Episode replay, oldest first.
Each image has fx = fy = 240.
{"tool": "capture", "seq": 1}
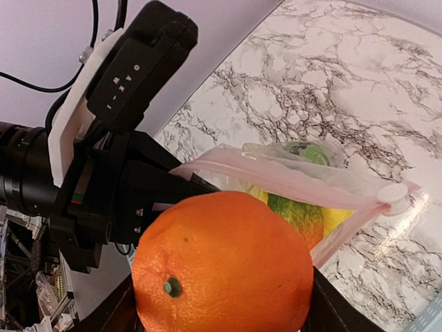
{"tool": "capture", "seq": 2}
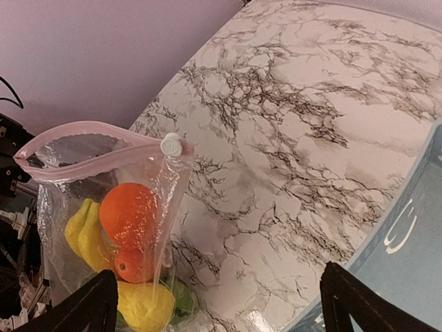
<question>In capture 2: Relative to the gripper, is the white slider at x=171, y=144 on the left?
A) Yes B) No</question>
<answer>A</answer>
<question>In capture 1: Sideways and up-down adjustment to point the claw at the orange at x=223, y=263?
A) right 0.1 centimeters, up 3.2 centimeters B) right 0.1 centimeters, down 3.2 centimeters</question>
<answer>A</answer>
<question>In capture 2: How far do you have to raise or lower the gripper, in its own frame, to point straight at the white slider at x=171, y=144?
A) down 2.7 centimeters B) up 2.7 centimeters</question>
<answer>B</answer>
